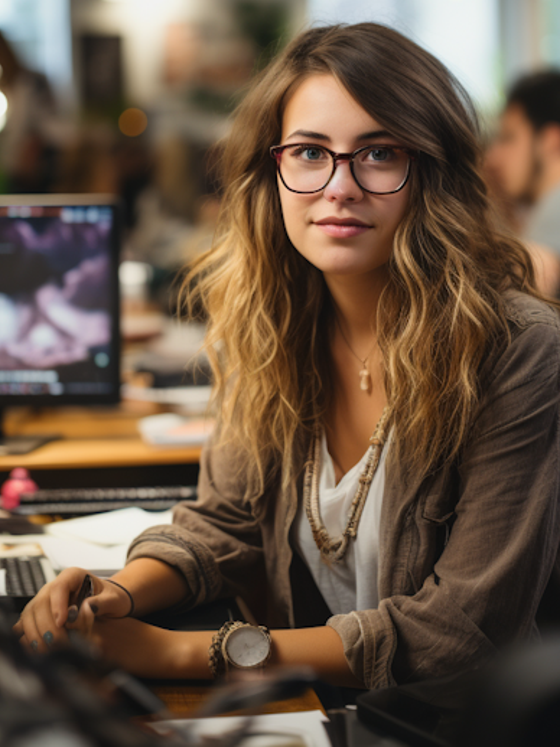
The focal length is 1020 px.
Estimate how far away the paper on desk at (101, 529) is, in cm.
163.6
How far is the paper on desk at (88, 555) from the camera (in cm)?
149.3
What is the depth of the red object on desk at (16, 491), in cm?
184.7
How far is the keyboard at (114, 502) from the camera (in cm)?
180.3
